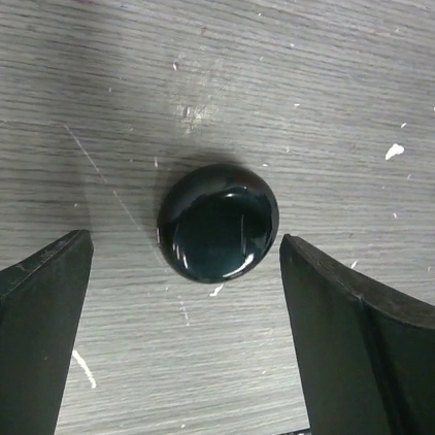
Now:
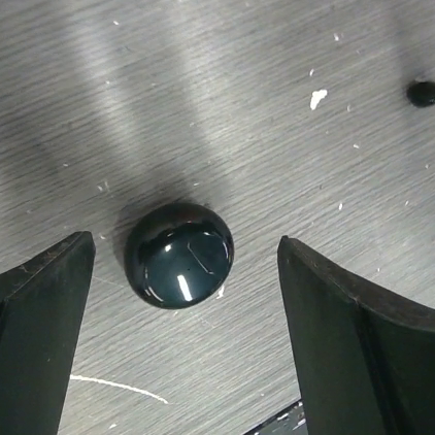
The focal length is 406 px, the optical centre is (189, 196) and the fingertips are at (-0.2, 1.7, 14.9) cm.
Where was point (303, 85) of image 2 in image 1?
[392, 131]
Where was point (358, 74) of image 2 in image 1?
[430, 151]
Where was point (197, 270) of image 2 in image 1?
[235, 245]
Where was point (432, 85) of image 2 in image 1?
out of view
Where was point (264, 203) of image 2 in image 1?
[302, 222]
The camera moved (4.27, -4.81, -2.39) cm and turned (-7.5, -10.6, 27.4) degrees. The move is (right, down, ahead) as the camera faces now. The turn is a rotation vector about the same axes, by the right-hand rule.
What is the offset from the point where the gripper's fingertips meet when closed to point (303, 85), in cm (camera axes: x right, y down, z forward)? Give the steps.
In image 1: (392, 131)
Lens distortion: small
Corrected for the turn = (392, 131) rotated by (7.5, 10.6, -27.4) degrees = (429, -55)
Disparity in y = -55 - 85 = -140 px
Pixels from centre = -55 - 196 = -251 px
Depth = (focal length * move down - pixels from centre * move ahead) / disparity = (406 * (-4.81) - (-251) * (-2.39)) / (-140) = (-1952.86 - 599.89) / (-140) = -2552.75 / (-140) = 18.2 cm
Right of the camera = (x - centre x) * depth / focal length = (303 - 189) * 18.2 / 406 = 5.1 cm
Down from the camera = (y - centre y) * depth / focal length = (85 - 196) * 18.2 / 406 = -5.0 cm
From the fingertips = (right, down, depth) - fingertips = (5.1, -5.0, 18.2) - (-0.2, 1.7, 14.9) = (5.3, -6.7, 3.3) cm
Would the fingertips close on that exact spot? no
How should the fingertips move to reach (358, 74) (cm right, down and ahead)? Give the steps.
In image 1: (430, 151)
Lens distortion: small
Corrected for the turn = (430, 151) rotated by (7.5, 10.6, -27.4) degrees = (483, -59)
Disparity in y = -59 - 74 = -133 px
Pixels from centre = -59 - 196 = -255 px
Depth = (focal length * move down - pixels from centre * move ahead) / disparity = (406 * (-4.81) - (-255) * (-2.39)) / (-133) = (-1952.86 - 609.45) / (-133) = -2562.31 / (-133) = 19.3 cm
Right of the camera = (x - centre x) * depth / focal length = (358 - 189) * 19.3 / 406 = 8.0 cm
Down from the camera = (y - centre y) * depth / focal length = (74 - 196) * 19.3 / 406 = -5.8 cm
From the fingertips = (right, down, depth) - fingertips = (8.0, -5.8, 19.3) - (-0.2, 1.7, 14.9) = (8.2, -7.5, 4.4) cm
Would the fingertips close on that exact spot? no
